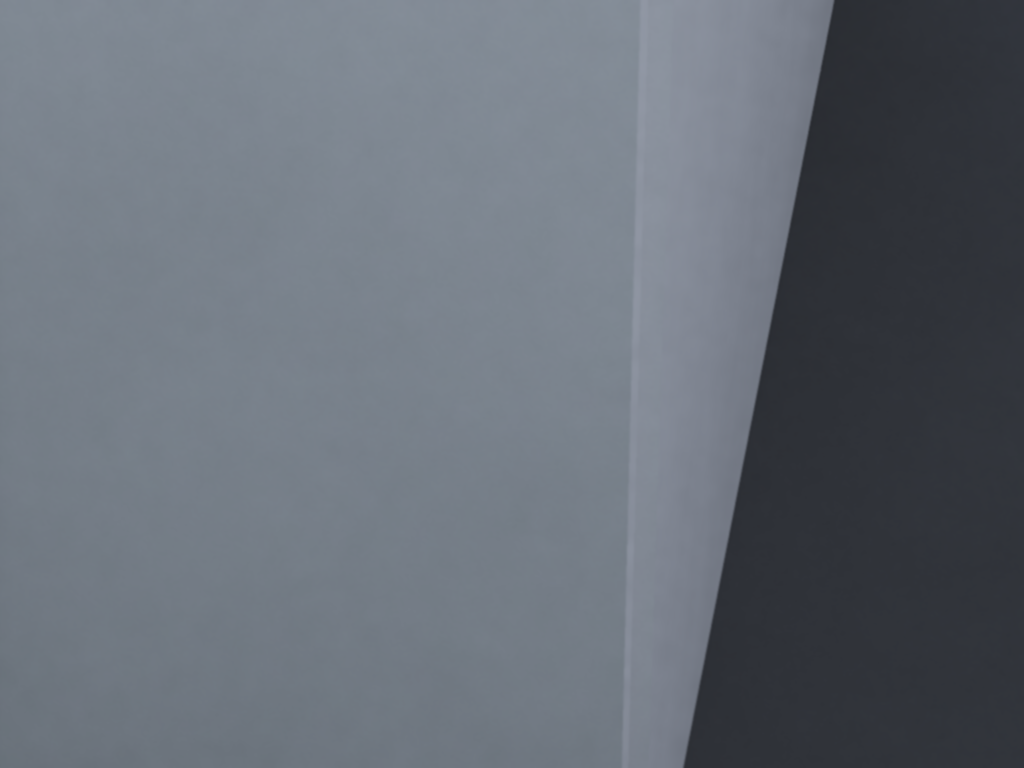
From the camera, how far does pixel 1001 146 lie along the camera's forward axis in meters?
0.73

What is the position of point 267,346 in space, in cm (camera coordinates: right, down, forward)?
(-3.7, -0.6, 42.7)

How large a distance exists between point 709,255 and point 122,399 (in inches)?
4.26

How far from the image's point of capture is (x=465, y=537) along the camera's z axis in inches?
17.46

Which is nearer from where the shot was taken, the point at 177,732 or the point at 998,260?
the point at 177,732

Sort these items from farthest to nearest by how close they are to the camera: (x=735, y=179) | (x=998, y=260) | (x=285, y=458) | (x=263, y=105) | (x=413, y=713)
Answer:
(x=998, y=260) > (x=735, y=179) > (x=413, y=713) > (x=285, y=458) > (x=263, y=105)

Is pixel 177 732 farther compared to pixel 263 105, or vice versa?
pixel 177 732

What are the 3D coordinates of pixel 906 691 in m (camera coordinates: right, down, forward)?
(0.080, 0.062, 0.569)

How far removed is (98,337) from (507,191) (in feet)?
0.24

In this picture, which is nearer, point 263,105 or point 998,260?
point 263,105

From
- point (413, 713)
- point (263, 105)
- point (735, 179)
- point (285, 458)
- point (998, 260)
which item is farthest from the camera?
point (998, 260)

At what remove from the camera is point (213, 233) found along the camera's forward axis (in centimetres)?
41.6

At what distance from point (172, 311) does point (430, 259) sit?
0.04m

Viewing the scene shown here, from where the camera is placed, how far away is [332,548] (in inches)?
17.73

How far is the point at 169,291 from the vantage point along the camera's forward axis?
42.4 centimetres

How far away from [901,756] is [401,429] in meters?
0.17

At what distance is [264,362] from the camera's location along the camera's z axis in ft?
1.41

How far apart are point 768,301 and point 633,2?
279 millimetres

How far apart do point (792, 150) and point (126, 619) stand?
0.27m

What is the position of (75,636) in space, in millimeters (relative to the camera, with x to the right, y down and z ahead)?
(-74, 43, 474)

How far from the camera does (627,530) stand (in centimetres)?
43.6

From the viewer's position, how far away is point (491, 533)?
17.40 inches

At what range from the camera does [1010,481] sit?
62.1 cm
